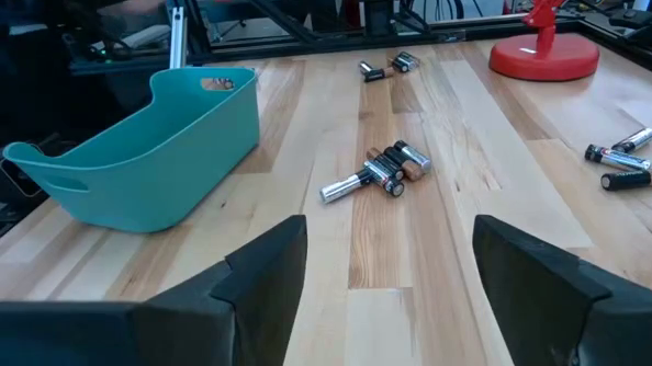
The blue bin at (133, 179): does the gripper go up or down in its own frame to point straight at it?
Down

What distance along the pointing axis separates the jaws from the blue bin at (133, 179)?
Around 0.146 m

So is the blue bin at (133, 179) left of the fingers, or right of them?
Left

